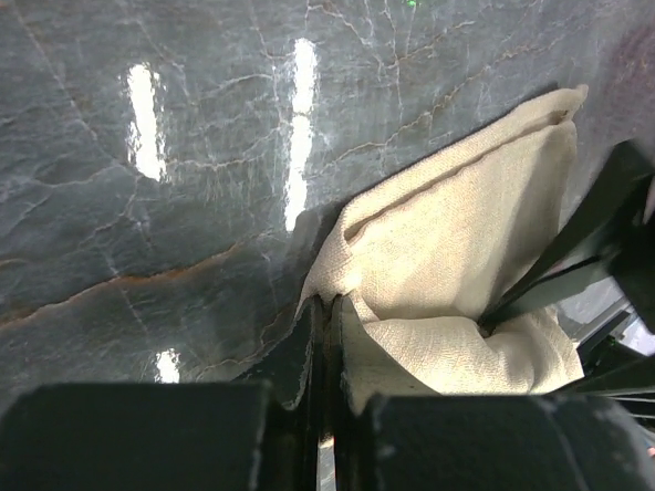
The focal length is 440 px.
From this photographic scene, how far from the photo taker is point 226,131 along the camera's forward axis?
0.109 metres

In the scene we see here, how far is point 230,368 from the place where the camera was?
142 millimetres

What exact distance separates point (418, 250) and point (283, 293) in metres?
0.065

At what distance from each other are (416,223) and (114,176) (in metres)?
0.112

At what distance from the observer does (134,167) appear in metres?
0.098

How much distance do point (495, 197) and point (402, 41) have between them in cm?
9.9

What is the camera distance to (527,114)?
0.647ft

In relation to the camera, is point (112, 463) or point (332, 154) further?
point (332, 154)

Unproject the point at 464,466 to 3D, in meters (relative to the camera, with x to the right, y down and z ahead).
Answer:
(0.009, 0.015, 0.029)

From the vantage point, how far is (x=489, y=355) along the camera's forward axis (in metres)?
0.207

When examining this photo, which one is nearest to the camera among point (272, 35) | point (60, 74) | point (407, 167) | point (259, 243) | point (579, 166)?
point (60, 74)

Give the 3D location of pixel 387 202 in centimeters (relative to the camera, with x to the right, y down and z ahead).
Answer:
(2.2, -1.5, 15.8)

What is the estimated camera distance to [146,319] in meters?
0.115

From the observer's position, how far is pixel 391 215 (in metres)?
0.159

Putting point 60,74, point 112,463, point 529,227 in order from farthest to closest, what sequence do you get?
point 529,227 > point 60,74 > point 112,463

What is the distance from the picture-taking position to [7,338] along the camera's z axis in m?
0.095

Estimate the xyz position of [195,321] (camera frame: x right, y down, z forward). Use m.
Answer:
(-0.038, 0.022, 0.126)

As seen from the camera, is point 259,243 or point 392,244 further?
point 392,244

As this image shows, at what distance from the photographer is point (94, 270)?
3.99 inches

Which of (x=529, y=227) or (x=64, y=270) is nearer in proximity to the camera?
(x=64, y=270)

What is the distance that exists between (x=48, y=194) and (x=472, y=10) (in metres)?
0.143

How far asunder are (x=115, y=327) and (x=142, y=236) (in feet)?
0.083

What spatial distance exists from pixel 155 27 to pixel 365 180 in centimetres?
8.0
